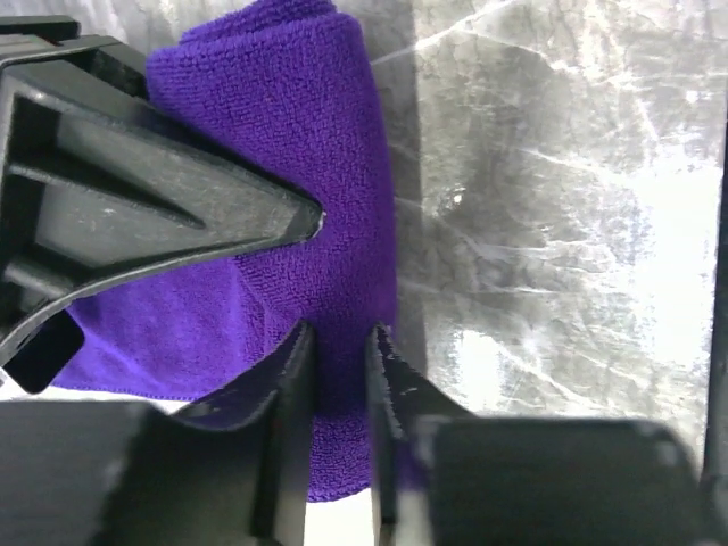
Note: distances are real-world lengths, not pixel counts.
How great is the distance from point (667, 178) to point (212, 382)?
0.657 ft

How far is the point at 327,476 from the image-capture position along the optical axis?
144mm

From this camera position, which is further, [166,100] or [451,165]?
[451,165]

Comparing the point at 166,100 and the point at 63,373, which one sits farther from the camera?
the point at 63,373

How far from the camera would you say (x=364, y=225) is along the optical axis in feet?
0.441

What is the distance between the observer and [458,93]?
13.8cm

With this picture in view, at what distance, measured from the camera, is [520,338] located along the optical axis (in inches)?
6.02

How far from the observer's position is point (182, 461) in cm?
4.3

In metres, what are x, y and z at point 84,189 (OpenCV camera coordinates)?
(-0.074, -0.023, 0.117)

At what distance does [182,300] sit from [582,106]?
0.177 meters

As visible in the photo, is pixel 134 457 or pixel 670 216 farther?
pixel 670 216

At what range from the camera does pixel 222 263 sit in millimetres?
188

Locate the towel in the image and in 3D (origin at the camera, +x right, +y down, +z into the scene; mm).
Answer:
(297, 137), at (-18, -38, 122)

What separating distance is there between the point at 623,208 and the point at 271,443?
0.389ft

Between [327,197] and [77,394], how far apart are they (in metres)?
0.240

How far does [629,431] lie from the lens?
0.033 metres

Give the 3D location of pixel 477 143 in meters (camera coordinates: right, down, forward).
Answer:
(0.036, -0.042, 0.140)

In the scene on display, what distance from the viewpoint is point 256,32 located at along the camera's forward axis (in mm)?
112
